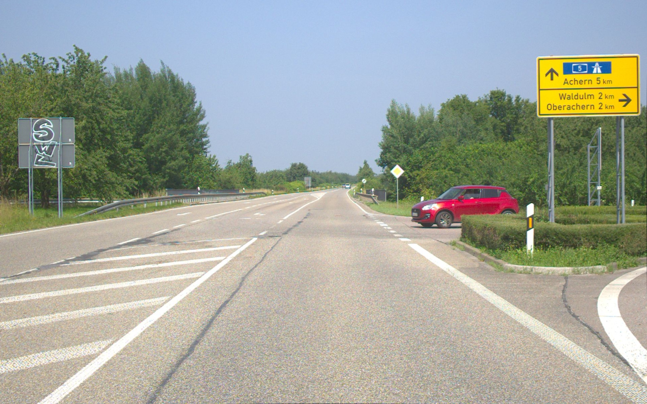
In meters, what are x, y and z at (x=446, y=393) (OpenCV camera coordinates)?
(0.92, 1.42, 8.45)

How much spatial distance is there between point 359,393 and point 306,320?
4504 millimetres

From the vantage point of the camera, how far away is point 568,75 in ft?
82.3

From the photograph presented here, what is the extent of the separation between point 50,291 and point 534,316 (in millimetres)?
6932

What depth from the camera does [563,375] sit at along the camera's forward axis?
9320 mm

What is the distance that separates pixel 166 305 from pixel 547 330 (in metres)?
4.92

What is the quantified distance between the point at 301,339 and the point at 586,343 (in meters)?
2.76

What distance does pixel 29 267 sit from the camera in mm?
20770

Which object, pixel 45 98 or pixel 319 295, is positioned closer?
pixel 319 295

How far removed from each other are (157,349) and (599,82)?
16.7m

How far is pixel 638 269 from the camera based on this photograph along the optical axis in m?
20.7

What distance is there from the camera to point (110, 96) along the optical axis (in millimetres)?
74588

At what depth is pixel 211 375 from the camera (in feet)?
30.2

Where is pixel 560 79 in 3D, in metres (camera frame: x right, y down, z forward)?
(5.20, -2.56, 25.09)

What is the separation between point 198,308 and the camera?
1401cm

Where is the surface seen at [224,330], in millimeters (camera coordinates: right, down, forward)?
(-1005, 1365, 12002)

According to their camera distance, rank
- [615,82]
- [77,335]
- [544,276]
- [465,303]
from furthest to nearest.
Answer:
[615,82], [544,276], [465,303], [77,335]

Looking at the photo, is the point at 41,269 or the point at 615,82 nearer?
the point at 41,269

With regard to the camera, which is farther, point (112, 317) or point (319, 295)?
point (319, 295)

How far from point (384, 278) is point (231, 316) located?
19.5 feet

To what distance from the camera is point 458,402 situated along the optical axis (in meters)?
8.12

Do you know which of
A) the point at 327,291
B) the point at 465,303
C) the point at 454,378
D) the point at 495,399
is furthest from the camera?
the point at 327,291

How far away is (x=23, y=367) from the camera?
9.54 meters
